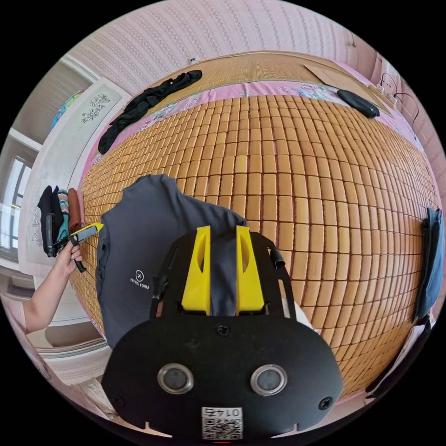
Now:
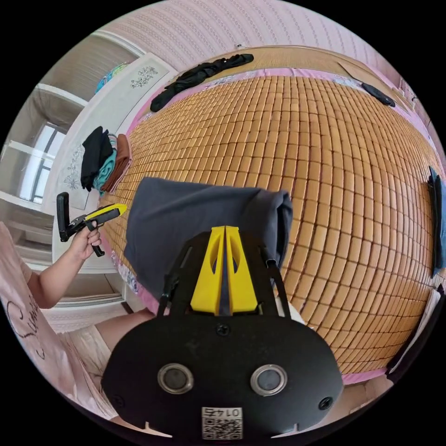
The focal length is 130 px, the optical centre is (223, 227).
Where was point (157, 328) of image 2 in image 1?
on the gripper
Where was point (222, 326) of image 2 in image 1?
on the gripper
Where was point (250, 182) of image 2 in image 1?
hidden
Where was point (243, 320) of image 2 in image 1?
on the gripper
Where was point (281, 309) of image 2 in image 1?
on the gripper
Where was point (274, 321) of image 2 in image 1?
on the gripper
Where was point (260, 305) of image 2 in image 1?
on the gripper
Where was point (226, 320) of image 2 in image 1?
on the gripper
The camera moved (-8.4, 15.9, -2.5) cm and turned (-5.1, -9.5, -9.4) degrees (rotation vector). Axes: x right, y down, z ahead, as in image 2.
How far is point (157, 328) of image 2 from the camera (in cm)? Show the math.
Match in image 1: it moves with the camera, so can't triangulate
Depth ≈ 4.1 cm
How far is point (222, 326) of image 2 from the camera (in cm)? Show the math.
Match in image 1: it moves with the camera, so can't triangulate
Depth ≈ 4.5 cm
